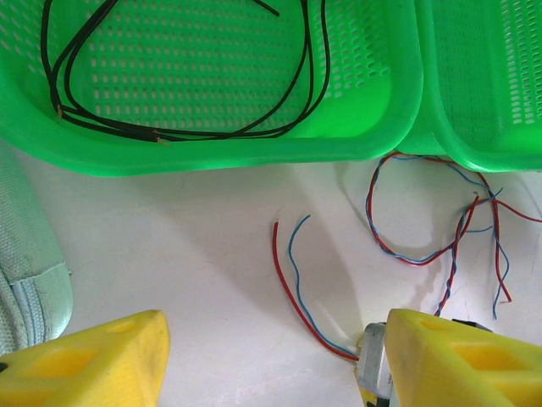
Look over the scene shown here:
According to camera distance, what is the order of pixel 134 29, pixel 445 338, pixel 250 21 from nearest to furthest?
pixel 445 338 → pixel 134 29 → pixel 250 21

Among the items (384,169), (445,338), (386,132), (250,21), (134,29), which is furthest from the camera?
(384,169)

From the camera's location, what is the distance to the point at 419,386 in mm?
74

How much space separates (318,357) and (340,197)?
0.146 metres

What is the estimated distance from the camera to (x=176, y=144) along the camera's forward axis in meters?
0.169

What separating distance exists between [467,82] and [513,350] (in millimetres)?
415

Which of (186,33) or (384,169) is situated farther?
(384,169)

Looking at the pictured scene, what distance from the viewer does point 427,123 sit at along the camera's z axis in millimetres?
250

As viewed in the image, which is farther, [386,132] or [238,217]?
[238,217]

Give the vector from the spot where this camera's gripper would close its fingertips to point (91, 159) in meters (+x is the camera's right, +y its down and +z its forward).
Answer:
(-0.084, -0.055, 0.058)

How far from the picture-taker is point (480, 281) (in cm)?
38.3

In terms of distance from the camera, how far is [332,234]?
0.310m

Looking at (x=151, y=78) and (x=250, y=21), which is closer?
(x=151, y=78)

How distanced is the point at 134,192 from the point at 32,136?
105 millimetres

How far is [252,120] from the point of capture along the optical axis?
28.5cm

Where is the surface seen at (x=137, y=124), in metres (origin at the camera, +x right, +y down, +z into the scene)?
(-0.100, -0.059, 0.248)

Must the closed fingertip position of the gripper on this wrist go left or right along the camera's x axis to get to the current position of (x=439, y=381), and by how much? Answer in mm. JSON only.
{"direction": "right", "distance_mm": 32}

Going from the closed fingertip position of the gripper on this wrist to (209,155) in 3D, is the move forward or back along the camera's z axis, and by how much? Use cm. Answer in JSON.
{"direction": "forward", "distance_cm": 7.9}

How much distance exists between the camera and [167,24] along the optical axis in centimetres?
26.1

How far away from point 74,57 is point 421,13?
0.248 meters

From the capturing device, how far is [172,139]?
237 mm

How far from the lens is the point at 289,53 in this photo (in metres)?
0.302

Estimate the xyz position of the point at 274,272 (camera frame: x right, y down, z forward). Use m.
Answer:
(0.003, 0.059, 0.285)

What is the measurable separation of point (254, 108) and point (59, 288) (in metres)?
0.194

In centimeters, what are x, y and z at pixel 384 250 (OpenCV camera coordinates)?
(11.2, 4.7, 33.0)

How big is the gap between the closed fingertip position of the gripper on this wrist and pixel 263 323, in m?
0.196

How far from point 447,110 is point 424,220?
0.433 ft
